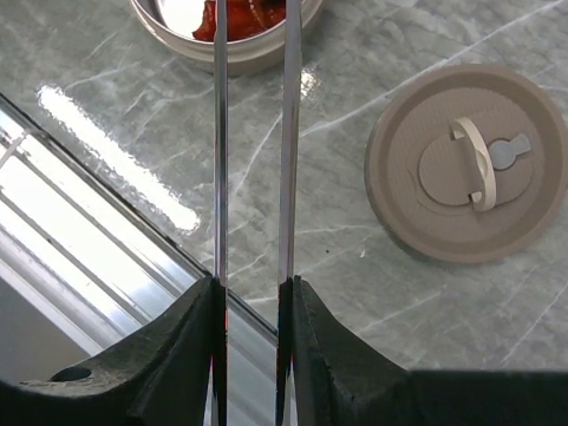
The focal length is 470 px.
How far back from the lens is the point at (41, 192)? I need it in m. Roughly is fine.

0.30 m

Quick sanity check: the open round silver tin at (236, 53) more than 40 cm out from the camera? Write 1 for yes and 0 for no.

0

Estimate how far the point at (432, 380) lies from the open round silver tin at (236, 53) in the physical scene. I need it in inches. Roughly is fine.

9 in

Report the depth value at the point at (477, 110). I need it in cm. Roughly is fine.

28 cm

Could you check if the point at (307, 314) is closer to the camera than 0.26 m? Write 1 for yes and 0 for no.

1

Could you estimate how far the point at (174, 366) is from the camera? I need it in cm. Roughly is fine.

8 cm

